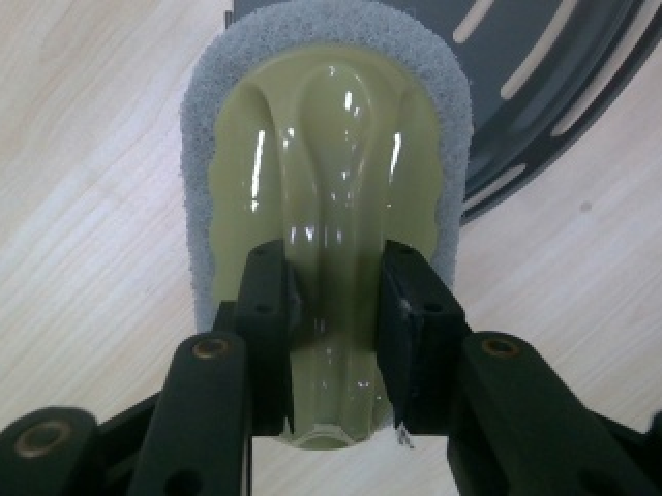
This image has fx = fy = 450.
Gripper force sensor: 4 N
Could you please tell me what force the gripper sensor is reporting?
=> 4 N
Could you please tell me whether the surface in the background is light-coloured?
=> Yes, it is.
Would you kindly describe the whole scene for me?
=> A black gripper is holding a scrubbing sponge with a glossy olive-green handle and a grey, rough-textured pad. Behind it, a dark grey slotted item with a curved edge is partly visible at the top right. The background is a pale surface with a wood-grain look.
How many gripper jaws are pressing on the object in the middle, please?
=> Two jaws.
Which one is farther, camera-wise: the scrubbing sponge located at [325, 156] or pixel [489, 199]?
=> pixel [489, 199]
